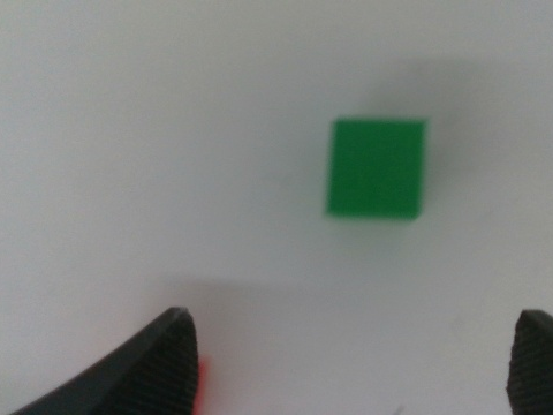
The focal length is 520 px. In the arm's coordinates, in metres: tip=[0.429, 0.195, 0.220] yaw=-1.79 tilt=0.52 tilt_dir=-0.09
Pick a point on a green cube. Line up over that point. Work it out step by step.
Green cube: at (375, 190)
Where the gripper would land: (360, 315)
Gap right in the picture ≈ 0.010 m
Gap up in the picture ≈ 0.066 m
Picture right, in the arm's axes = (cos(yaw), sin(yaw)) = (cos(-1.79), sin(-1.79)) = (-0.217, -0.976)
Picture up, in the arm's axes = (-sin(yaw), cos(yaw)) = (0.976, -0.217)
Move = gap right · picture right + gap up · picture up = 0.010 · (-0.217, -0.976) + 0.066 · (0.976, -0.217) = (0.062, -0.024) m
Target = tip + move = (0.429, 0.195) + (0.062, -0.024) = (0.491, 0.171) m
Distance to move = √(0.062² + (-0.024)²) = 0.066 m
Lined up before the move (within 0.02 m)? 0.066 ≥ 0.02, so no
